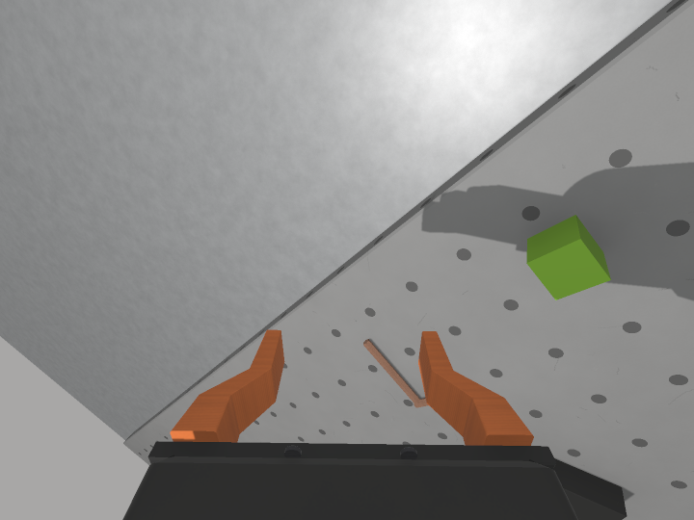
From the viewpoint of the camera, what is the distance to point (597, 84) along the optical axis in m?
0.179

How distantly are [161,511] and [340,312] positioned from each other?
24.6cm

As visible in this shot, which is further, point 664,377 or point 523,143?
point 664,377

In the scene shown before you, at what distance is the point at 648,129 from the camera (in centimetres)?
18.1

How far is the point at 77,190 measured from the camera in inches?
72.09

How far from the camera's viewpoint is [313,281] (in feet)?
4.981

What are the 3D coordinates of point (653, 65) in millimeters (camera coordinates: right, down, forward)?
(139, -88, 168)

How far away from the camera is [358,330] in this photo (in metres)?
0.338

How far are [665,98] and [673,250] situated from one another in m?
0.083

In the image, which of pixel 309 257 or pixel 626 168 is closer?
pixel 626 168

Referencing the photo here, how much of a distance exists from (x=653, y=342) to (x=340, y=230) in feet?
3.691

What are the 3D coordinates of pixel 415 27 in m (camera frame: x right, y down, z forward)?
(0.169, -0.572, 0.912)

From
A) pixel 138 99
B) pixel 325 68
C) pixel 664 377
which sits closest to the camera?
pixel 664 377

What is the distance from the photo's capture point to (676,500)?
29.6 centimetres

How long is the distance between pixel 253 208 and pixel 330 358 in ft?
3.784

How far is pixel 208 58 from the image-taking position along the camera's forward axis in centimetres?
117.6

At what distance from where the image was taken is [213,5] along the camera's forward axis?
3.545ft
